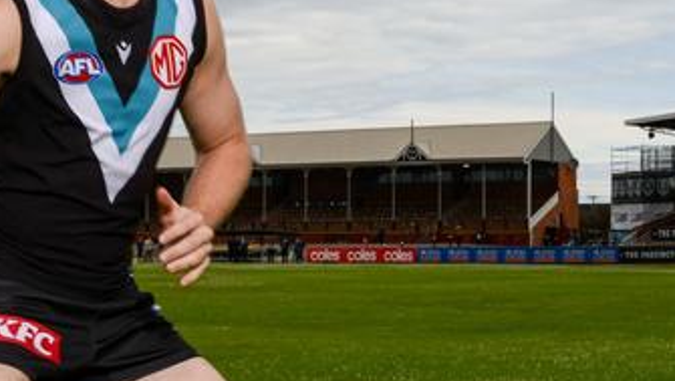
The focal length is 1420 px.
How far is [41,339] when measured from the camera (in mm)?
4270

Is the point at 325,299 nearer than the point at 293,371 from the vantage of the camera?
No

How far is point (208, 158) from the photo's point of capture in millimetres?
5216

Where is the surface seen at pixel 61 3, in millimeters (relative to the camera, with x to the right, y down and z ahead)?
(-854, -580, 4344)

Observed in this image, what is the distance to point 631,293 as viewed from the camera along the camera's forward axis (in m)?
37.9

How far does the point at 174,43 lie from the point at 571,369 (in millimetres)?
12843

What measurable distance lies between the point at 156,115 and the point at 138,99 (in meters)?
0.12

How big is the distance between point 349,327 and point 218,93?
64.8ft

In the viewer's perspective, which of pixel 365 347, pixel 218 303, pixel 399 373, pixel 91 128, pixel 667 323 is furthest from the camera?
pixel 218 303

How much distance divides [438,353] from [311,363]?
2.32 metres

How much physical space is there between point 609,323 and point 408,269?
39.8m

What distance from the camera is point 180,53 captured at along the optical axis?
185 inches

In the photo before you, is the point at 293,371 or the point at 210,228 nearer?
the point at 210,228

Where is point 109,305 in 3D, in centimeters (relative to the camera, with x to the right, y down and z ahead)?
(-72, 37, 451)

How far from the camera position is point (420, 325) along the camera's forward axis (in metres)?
25.3

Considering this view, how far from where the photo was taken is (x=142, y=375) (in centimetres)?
449

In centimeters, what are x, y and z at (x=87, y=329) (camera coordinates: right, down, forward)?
(-78, 43, 442)

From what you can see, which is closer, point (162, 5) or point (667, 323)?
point (162, 5)

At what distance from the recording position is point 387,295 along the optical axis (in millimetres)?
37321

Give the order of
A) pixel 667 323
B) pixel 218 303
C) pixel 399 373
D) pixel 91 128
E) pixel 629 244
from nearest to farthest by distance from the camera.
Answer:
pixel 91 128 → pixel 399 373 → pixel 667 323 → pixel 218 303 → pixel 629 244

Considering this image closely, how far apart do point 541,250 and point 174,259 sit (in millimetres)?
75081

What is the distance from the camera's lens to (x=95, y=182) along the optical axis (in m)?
4.45

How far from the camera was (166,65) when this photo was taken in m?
4.64
